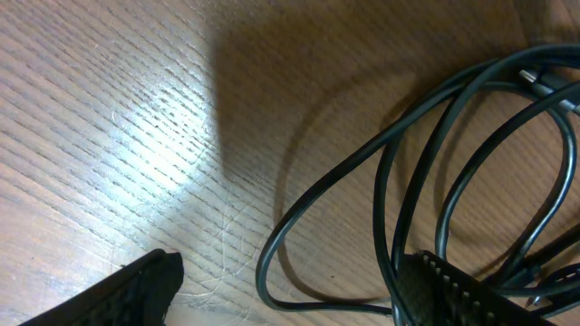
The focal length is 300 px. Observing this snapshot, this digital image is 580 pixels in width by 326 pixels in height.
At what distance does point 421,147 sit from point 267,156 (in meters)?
0.071

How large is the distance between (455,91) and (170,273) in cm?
13.0

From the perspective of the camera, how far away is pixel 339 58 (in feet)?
0.385

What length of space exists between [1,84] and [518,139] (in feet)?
0.726

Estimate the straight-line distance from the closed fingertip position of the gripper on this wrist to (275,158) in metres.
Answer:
0.052

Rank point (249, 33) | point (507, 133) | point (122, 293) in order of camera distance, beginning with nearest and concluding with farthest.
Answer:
point (122, 293) → point (249, 33) → point (507, 133)

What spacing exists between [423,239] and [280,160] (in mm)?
91

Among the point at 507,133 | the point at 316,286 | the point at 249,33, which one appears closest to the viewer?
the point at 249,33

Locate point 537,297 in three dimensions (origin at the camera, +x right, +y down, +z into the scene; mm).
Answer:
(150, 82, 178)

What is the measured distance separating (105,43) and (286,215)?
0.339 ft

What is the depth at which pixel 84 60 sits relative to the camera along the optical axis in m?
0.111

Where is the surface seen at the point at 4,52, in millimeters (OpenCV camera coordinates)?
(-106, -41, 108)

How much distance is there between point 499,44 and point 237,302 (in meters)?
0.180

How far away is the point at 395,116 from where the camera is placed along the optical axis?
129 millimetres

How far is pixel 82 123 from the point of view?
0.120 metres

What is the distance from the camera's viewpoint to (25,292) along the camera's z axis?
0.152 m

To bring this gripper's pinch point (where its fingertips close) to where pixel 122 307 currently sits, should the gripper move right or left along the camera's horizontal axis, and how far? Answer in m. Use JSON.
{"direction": "left", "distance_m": 0.040}

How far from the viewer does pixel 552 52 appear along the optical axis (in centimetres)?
11.9

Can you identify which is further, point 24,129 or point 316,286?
point 316,286

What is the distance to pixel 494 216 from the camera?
156mm

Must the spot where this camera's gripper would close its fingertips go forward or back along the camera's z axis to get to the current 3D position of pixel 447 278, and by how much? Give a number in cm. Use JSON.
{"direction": "back", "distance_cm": 2.0}

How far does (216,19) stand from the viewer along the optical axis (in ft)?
0.356

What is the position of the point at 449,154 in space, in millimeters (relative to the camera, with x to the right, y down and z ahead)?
(75, -4, 139)

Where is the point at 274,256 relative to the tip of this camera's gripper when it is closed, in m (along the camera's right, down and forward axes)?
(-0.009, 0.016, 0.060)

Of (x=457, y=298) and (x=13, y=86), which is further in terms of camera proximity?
(x=13, y=86)

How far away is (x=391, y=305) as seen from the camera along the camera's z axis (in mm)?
177

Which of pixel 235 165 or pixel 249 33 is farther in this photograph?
pixel 235 165
